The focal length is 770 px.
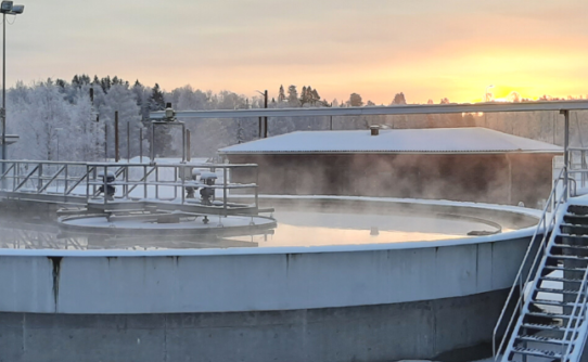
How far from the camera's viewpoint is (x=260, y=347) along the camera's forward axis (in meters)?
9.61

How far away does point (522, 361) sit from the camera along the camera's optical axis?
10499 mm

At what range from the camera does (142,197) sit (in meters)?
17.2

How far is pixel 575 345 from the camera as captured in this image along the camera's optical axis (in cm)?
968

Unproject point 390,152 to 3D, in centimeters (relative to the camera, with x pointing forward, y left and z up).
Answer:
(3391, -423, 127)

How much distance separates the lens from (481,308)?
36.4 ft

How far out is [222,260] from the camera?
9.28 meters

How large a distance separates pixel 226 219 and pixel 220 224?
116 centimetres

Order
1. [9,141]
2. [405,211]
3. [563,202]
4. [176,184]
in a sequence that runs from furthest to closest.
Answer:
1. [9,141]
2. [405,211]
3. [176,184]
4. [563,202]

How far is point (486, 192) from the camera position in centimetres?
3235

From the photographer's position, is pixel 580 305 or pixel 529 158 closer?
pixel 580 305

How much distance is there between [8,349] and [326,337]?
3.93 metres

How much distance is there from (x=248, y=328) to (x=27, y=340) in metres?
2.70

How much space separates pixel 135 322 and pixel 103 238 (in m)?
3.92

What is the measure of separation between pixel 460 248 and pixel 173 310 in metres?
3.92

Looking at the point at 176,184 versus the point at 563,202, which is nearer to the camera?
the point at 563,202

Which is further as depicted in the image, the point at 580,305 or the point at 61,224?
the point at 61,224

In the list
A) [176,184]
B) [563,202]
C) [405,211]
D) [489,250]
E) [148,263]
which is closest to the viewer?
[148,263]

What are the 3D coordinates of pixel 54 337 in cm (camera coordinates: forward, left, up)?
(945, 292, -191)

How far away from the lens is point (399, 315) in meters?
10.2

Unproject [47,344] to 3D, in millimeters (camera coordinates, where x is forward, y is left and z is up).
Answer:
(9455, 3011, -1992)

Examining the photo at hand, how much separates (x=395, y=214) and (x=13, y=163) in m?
9.50

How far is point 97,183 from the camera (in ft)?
53.5
